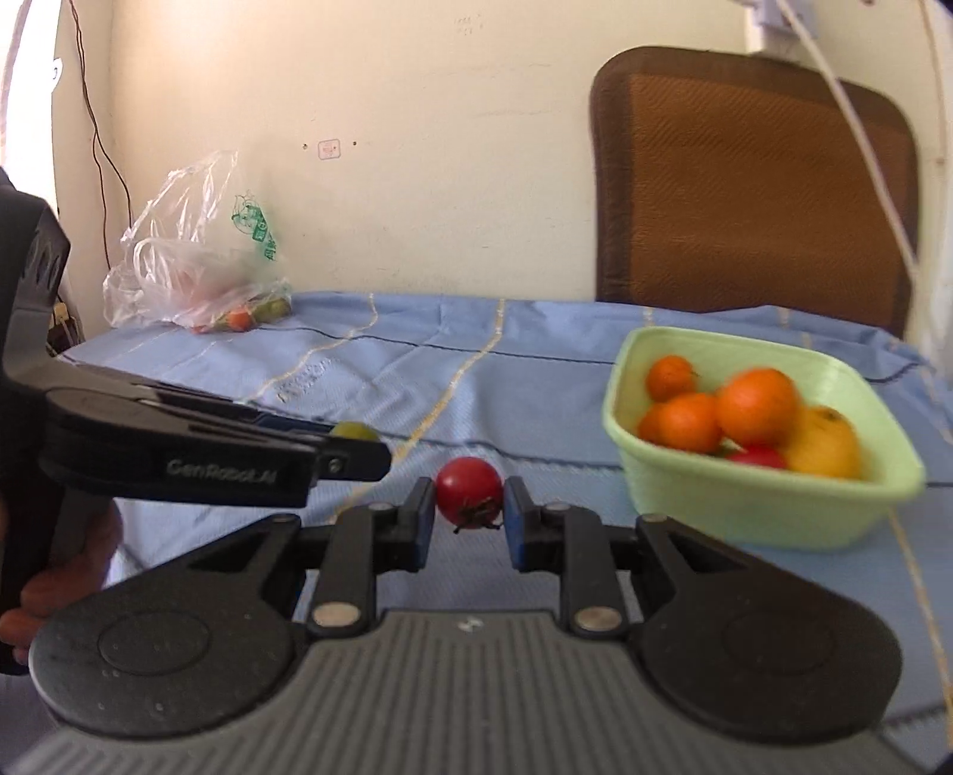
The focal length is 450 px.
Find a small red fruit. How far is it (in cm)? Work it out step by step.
Pixel: (469, 490)
Endpoints: (466, 456), (472, 528)
Size in the image = sqrt((472 - 466)^2 + (528 - 456)^2) = 72 px
True size ≈ 2.2 cm
Distance from the camera = focal length * true size / size in the image = 450 * 2.2 / 72 = 13.8 cm
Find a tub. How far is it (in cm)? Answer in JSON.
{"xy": [756, 513], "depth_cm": 15.7}
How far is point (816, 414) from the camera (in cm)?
16.4
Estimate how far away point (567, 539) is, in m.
0.08
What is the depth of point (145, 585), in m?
0.05
